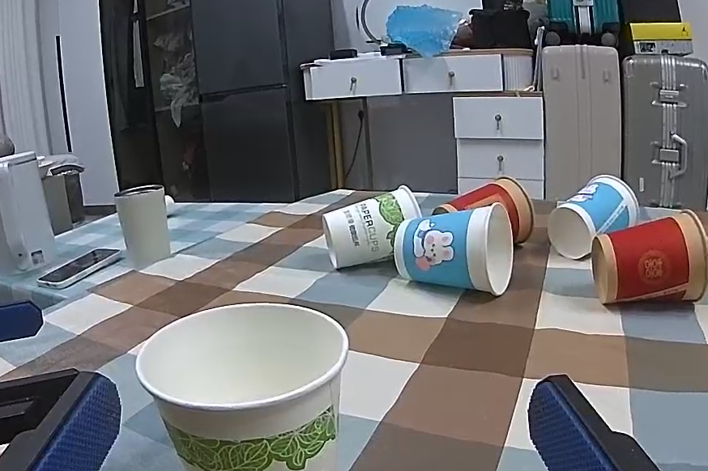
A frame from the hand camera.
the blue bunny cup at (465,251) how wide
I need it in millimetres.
approx. 60 millimetres
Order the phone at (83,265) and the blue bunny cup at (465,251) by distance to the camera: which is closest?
the blue bunny cup
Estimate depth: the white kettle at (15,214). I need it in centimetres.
approx. 80.3 centimetres
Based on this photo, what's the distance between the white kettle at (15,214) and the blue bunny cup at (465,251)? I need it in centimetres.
approx. 81.2 centimetres
